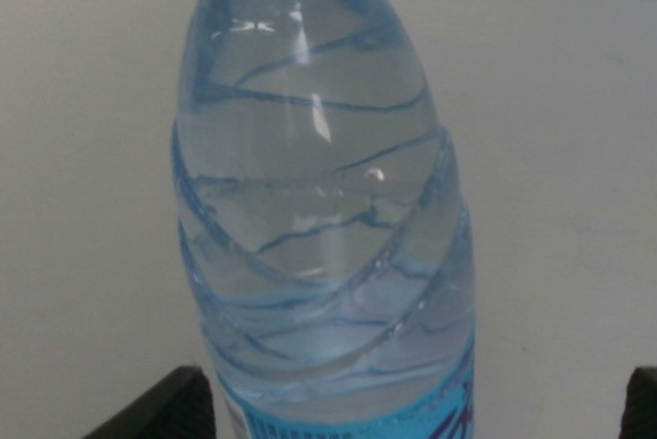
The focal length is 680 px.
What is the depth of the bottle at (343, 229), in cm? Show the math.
Actual size ≈ 12.5 cm
Edge pixels: (179, 236), (468, 225)
Size in the image = √((468 − 179)² + (236 − 225)²) = 289 px
Distance from the camera = focal length × actual size / size in the image = 680 × 12.5 / 289 = 29.4 cm
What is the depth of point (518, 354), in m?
0.237
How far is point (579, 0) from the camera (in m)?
0.469
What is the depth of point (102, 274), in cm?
27.8
